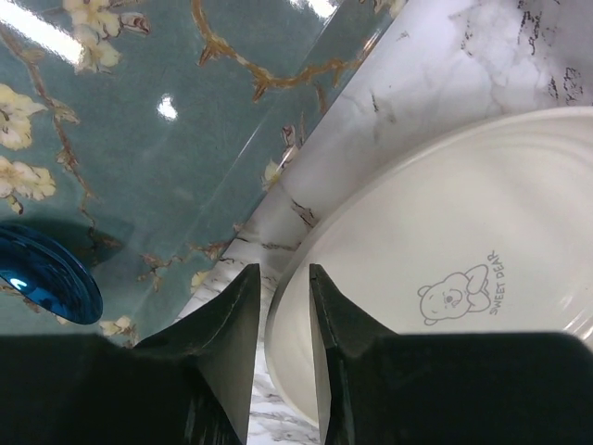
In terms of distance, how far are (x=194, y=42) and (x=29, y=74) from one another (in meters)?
0.050

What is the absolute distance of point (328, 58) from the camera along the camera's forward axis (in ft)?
0.357

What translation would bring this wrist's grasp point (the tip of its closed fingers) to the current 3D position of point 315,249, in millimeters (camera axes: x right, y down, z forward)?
(13, -9, 7)

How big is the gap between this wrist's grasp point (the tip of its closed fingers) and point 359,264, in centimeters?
3.7

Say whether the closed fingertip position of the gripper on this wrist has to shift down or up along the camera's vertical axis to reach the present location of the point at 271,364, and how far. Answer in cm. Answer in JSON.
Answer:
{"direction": "down", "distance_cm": 5.1}

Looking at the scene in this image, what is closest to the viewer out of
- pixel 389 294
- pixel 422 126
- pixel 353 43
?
pixel 353 43

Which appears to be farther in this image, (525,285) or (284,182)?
(525,285)

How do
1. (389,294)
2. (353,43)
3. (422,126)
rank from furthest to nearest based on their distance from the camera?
(389,294) → (422,126) → (353,43)

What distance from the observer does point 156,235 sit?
143 millimetres

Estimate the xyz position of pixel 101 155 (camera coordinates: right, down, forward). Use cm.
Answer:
(-6.7, -2.4, 12.3)

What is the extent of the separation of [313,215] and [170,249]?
2.38 inches

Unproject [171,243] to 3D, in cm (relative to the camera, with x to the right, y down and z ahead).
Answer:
(-5.1, 0.8, 14.6)

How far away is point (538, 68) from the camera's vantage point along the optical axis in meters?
0.129

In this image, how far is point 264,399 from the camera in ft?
0.723

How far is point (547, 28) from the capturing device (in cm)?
12.3

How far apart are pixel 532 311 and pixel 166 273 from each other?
0.192 meters

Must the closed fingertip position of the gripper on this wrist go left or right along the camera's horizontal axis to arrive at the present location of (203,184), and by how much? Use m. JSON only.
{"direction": "left", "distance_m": 0.029}

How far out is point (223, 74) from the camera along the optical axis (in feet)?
0.375

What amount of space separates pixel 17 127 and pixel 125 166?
1.32 inches

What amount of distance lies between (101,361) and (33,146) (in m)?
0.112

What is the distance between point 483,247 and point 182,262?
0.136m

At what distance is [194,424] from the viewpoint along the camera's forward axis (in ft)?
0.211

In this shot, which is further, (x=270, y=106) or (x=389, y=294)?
(x=389, y=294)

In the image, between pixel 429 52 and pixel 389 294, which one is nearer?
pixel 429 52

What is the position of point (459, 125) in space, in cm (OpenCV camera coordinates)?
(6.1, -3.8, 13.8)

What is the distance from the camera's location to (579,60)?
0.130 m

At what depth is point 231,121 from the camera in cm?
12.3
